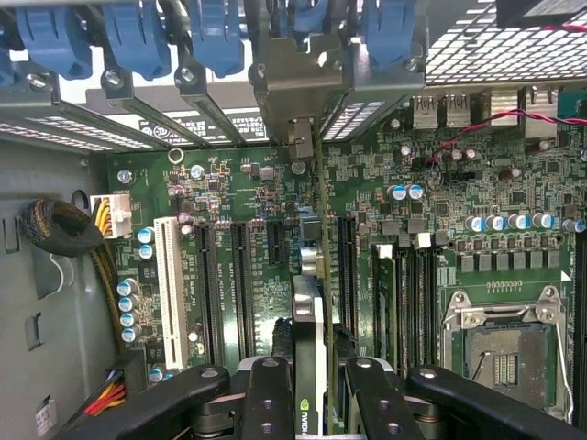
Distance of pixel (138, 260) from the lens? Answer in a sentence.
The camera's distance to pixel (138, 260) comes out to 0.210 m.
I need to know: is the empty silver processor socket near (501, 354) nearer the camera than pixel (234, 136) is?
no
Which is nearer to us in this shot, pixel (326, 58) or pixel (469, 258)? Answer in a sentence.
Between pixel (326, 58) and pixel (469, 258), the one more in the foreground is pixel (326, 58).
Camera-to-motherboard near (228, 184) range? Answer in a sentence.
As far as I can tell, the motherboard near (228, 184) is 0.209 m from the camera.
depth of pixel (74, 357)
Answer in a sentence.
Pixel (74, 357) sits 0.180 m from the camera.
How far from the camera would you say pixel (178, 143) is? Answer in a sentence.
From the viewpoint of this photo, pixel (178, 143) is 0.193 m away.
